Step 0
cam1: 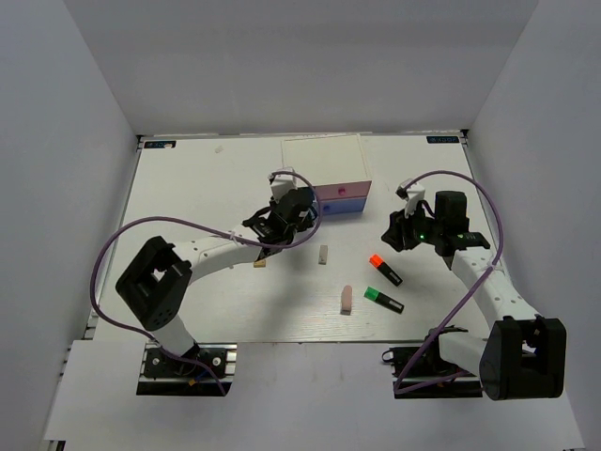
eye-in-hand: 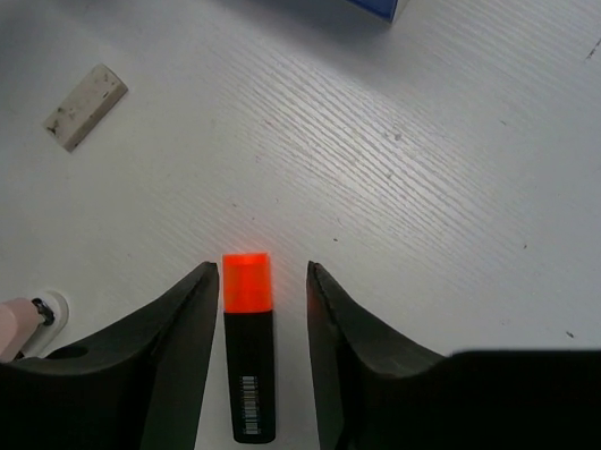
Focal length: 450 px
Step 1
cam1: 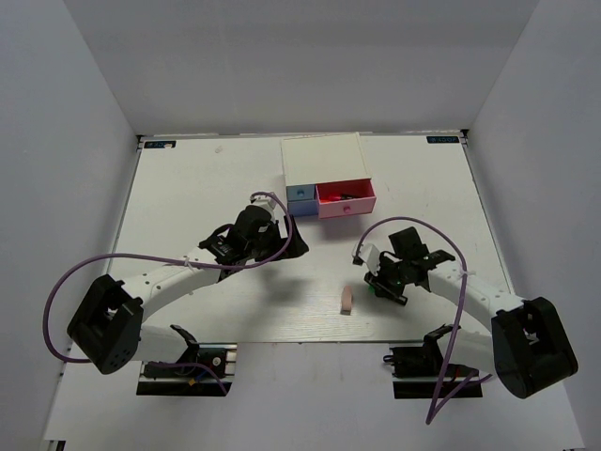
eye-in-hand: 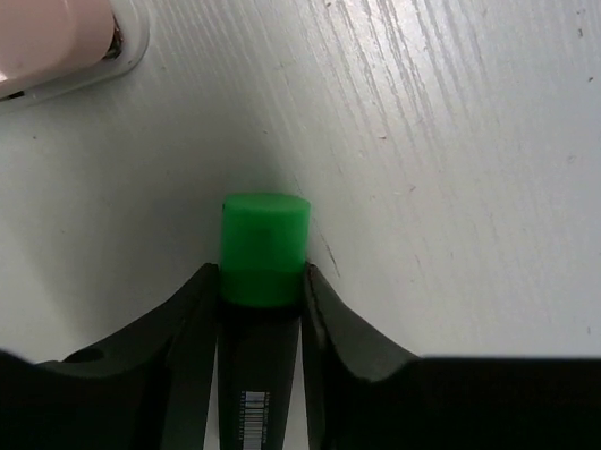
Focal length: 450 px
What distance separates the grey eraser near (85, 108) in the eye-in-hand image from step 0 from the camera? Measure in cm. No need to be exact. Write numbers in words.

twenty-six centimetres

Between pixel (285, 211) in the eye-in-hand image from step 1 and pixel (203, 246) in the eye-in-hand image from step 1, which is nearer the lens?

pixel (285, 211) in the eye-in-hand image from step 1

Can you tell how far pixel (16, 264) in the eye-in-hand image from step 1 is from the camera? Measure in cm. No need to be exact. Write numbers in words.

fifteen centimetres

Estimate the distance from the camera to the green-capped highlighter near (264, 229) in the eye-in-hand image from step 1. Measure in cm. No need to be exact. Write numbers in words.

thirteen centimetres

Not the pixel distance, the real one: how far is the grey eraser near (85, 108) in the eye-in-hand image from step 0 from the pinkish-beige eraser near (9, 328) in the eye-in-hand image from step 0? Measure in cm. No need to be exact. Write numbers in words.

thirteen centimetres

